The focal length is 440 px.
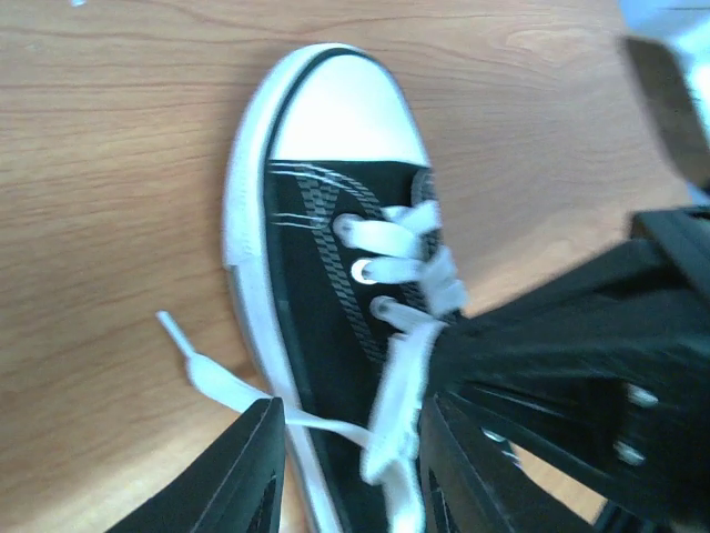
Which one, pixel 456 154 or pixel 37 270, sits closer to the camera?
pixel 37 270

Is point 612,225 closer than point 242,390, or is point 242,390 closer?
point 242,390

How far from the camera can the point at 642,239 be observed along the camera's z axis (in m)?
0.127

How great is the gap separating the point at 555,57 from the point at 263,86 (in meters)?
0.323

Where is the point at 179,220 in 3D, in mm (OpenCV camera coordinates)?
(-62, -18, 157)

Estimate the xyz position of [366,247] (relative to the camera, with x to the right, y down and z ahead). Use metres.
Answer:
(0.005, -0.007, 0.145)

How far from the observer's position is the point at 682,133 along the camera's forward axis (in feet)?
0.334

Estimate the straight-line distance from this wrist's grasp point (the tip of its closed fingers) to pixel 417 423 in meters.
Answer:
0.039

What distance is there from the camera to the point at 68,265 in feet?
0.439

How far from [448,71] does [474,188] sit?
0.078 metres

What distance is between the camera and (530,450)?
0.130m

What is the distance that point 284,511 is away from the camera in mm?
157

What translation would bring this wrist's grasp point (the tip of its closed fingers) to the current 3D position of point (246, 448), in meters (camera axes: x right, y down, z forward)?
(-0.018, -0.004, -0.023)

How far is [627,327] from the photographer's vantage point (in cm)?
10.1

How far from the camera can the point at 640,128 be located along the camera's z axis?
1.521 ft

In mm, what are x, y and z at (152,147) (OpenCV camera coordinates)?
(-72, -44, 157)

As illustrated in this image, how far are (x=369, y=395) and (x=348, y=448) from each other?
0.019 metres

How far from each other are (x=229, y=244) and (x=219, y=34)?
0.097 meters

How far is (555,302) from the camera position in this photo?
122 millimetres

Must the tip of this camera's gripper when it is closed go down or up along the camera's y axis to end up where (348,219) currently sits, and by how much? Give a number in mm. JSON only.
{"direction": "up", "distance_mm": 51}

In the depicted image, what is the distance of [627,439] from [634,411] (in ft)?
0.033

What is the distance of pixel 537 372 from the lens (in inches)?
4.50

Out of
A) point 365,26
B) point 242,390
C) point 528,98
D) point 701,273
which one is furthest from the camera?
point 528,98

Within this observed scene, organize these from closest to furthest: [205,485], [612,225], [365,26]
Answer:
[205,485] < [365,26] < [612,225]

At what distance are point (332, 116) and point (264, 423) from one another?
0.113 meters

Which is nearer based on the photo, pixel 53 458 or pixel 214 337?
pixel 53 458

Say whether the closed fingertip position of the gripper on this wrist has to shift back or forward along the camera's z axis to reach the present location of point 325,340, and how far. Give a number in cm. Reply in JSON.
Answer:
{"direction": "forward", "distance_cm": 5.4}
